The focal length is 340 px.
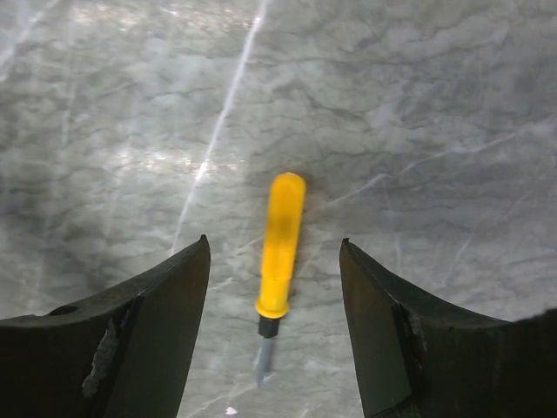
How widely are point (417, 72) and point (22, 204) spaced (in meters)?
0.23

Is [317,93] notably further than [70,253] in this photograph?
No

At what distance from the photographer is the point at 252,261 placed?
0.20 m

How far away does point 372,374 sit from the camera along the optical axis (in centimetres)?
9.7

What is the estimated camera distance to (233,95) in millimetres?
162

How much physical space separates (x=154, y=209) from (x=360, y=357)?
5.36 inches

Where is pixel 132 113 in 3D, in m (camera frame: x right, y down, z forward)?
(-0.077, -0.047, 0.172)

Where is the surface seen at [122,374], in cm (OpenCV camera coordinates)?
(-3.6, 3.6, 7.4)

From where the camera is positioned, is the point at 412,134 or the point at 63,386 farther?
the point at 412,134

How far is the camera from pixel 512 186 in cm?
16.5

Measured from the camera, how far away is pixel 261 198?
18.2 cm

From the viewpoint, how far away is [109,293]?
0.09 m

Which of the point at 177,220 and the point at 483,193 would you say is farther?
the point at 177,220

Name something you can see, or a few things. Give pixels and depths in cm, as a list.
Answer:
- screwdriver [280, 247]: 17.4 cm

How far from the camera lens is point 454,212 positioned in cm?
17.3

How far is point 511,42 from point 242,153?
0.13 m

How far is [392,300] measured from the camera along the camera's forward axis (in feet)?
0.28

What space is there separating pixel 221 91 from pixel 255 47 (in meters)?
0.03
